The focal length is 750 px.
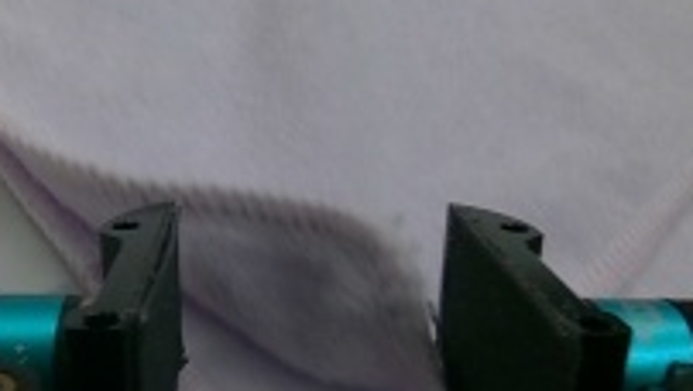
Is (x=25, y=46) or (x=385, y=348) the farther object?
(x=25, y=46)

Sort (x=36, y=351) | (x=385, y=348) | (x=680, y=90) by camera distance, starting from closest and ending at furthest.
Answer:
(x=36, y=351) < (x=385, y=348) < (x=680, y=90)

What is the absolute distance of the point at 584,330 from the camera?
0.07 m

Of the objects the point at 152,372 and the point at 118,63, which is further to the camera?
the point at 118,63

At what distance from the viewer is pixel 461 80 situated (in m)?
0.18

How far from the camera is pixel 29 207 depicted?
0.381 ft

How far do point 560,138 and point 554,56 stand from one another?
0.03 metres

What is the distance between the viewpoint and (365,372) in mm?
101

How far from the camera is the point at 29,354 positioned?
0.07m

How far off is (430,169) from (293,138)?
0.03m

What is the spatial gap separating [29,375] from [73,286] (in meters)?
0.04

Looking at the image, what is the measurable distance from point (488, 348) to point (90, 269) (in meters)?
0.05

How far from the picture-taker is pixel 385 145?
0.525 ft

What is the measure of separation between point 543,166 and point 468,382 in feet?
0.30

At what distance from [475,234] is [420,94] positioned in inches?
3.38

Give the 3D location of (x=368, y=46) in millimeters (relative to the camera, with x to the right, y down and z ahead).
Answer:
(4, -35, 179)

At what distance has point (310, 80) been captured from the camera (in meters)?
0.16

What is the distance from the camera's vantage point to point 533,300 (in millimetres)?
79

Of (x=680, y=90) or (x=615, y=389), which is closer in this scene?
(x=615, y=389)

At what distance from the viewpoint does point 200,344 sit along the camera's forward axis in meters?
0.10

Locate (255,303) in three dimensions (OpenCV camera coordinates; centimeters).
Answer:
(-1.3, 1.5, 10.1)

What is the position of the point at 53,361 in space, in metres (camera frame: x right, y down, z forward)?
(-0.029, 0.016, 0.070)

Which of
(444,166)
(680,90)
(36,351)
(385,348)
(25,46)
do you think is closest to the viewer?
(36,351)
